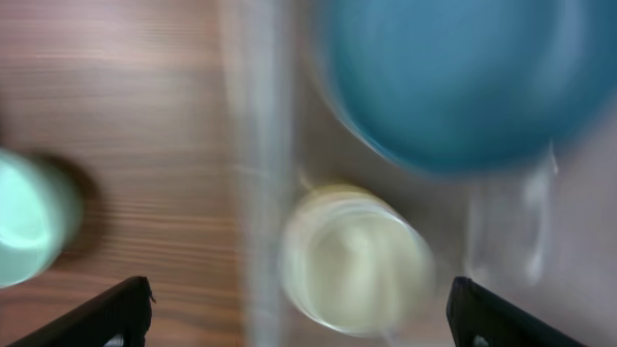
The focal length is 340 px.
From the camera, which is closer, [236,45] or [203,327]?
[236,45]

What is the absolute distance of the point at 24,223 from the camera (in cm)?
30.7

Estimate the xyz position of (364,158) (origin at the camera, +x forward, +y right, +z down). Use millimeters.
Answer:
(305, 50, -14)

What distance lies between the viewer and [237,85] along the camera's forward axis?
0.293 metres

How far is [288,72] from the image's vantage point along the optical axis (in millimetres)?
291

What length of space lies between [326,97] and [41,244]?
11.79 inches

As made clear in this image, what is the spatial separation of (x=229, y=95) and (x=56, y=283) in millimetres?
256

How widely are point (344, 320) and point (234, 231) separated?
0.140m

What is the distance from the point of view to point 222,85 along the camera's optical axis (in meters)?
0.293

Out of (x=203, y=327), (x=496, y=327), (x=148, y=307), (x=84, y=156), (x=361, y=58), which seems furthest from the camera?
(x=203, y=327)

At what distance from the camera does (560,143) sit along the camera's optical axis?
0.290 m

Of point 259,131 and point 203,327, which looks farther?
point 203,327

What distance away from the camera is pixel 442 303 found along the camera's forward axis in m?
0.332

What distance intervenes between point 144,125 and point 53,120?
83mm

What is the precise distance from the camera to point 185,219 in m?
0.314

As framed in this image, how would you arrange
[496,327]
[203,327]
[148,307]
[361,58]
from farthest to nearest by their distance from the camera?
1. [203,327]
2. [361,58]
3. [148,307]
4. [496,327]

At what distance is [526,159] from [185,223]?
32.0 centimetres

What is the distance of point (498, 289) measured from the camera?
330mm

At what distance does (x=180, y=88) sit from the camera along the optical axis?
0.960ft

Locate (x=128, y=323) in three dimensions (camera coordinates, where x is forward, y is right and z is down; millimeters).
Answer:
(83, -45, 38)

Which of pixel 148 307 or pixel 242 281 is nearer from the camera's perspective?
pixel 148 307

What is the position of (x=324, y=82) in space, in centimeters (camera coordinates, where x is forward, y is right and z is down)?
(29.2, 1.3, -8.0)

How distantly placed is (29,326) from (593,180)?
0.568 metres
